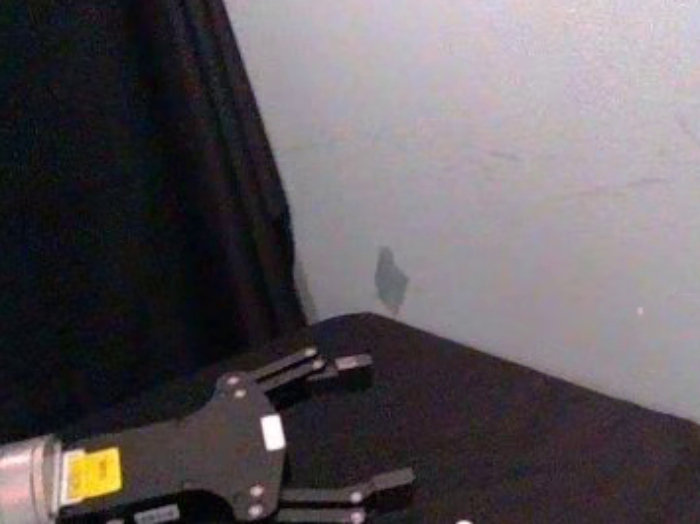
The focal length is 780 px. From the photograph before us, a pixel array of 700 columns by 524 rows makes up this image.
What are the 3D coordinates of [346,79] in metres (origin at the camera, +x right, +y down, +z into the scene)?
(-0.002, -0.171, 0.758)

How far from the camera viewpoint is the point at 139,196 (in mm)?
953

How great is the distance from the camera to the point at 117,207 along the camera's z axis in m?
0.943

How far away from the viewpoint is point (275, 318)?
1.006m

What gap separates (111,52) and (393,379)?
20.02 inches

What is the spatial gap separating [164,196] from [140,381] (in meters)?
0.228

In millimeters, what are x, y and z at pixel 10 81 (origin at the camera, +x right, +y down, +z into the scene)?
(-352, -186, 873)

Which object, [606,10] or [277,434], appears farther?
[606,10]

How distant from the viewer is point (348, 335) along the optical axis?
2.692ft

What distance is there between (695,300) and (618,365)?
0.099 metres

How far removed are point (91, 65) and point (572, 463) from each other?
694mm

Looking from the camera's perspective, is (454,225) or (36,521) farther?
(454,225)

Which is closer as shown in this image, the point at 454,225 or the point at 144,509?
the point at 144,509

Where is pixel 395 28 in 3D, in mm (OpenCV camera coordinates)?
(39, -192, 664)

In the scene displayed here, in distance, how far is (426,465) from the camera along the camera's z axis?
1.762 ft

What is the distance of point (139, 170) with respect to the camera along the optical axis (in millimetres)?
950

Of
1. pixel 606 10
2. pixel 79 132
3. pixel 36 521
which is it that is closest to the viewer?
pixel 36 521

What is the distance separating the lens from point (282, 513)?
0.318 meters

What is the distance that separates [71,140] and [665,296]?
0.676 m

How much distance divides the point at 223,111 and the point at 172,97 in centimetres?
6.1

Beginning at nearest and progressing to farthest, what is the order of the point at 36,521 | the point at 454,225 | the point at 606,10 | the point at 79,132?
1. the point at 36,521
2. the point at 606,10
3. the point at 454,225
4. the point at 79,132

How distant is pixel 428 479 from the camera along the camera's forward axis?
1.704 ft

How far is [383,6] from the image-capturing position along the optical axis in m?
0.667
